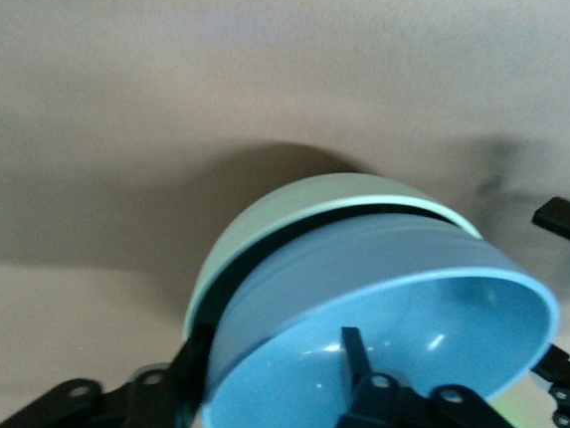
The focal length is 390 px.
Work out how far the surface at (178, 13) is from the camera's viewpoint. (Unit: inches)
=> approximately 5.5 inches
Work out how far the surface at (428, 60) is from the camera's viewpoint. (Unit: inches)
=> approximately 6.3 inches
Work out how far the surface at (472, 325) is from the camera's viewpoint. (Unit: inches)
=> approximately 7.0 inches
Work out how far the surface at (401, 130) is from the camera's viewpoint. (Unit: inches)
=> approximately 7.0 inches
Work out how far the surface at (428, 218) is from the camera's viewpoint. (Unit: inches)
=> approximately 5.3 inches
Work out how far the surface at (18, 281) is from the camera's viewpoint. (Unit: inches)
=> approximately 7.8 inches
